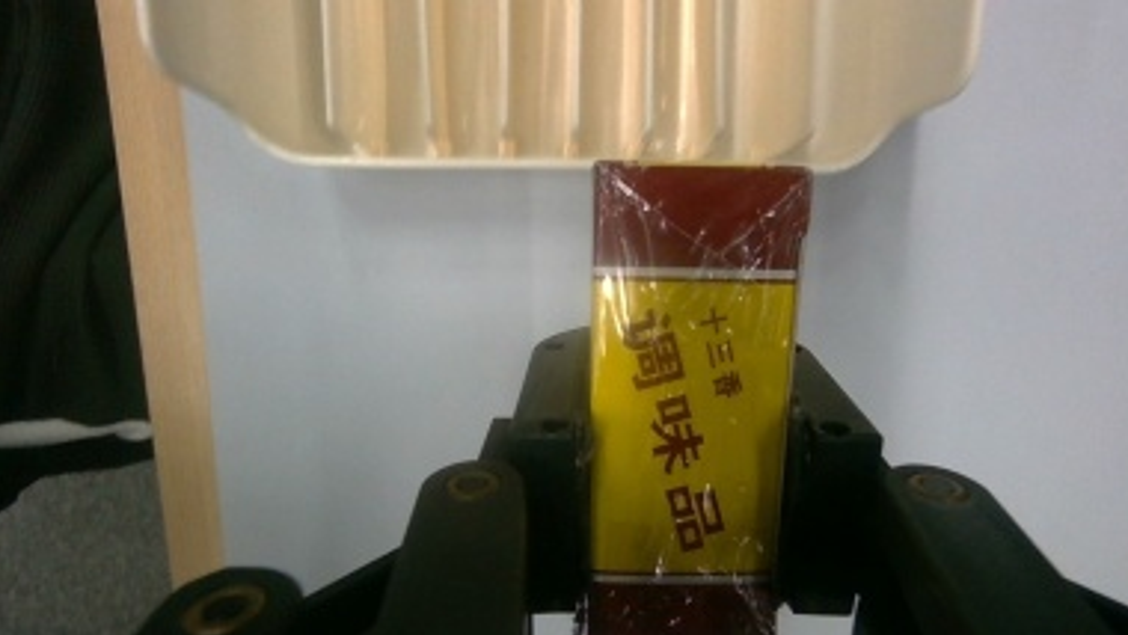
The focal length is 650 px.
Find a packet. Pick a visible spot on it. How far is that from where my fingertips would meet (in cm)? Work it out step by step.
Where the fingertips would meet: pixel (652, 393), depth ≈ 11.2 cm
Packet: pixel (702, 226), depth ≈ 8.0 cm
Ahead = object depth - fingertip depth = 8.0 - 11.2 = -3.2 cm
Right of the fingertips ≈ 0.4 cm
Down from the fingertips ≈ -2.2 cm
Distance = √(ahead² + right² + down²) = √((-3.2)² + 0.4² + (-2.2)²) = 3.9 cm
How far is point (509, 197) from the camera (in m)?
0.274
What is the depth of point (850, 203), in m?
0.291
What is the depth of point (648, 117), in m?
0.269
